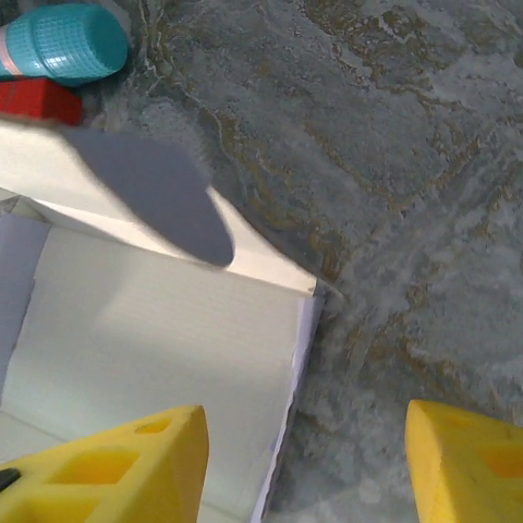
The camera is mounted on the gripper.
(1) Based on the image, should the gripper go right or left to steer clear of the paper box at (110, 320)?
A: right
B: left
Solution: A
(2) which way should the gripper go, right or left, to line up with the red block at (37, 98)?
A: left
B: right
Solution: A
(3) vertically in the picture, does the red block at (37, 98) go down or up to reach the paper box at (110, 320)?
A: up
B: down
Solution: B
